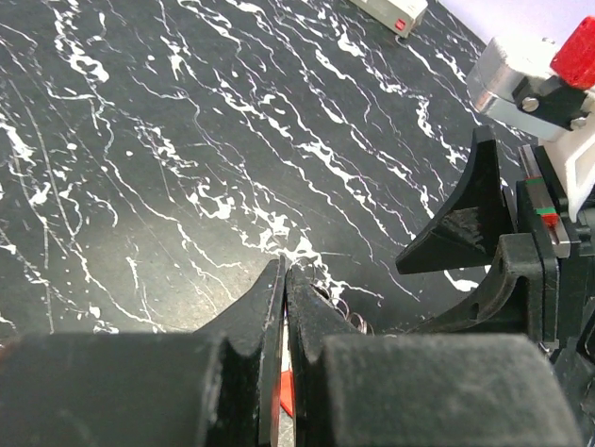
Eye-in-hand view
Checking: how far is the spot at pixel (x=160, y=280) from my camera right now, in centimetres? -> 29.9 centimetres
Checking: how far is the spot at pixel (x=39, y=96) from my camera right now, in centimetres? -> 33.7 centimetres
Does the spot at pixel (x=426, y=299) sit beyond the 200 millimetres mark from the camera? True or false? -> True
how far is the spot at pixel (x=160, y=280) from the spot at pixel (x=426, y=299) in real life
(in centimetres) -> 24.8 centimetres
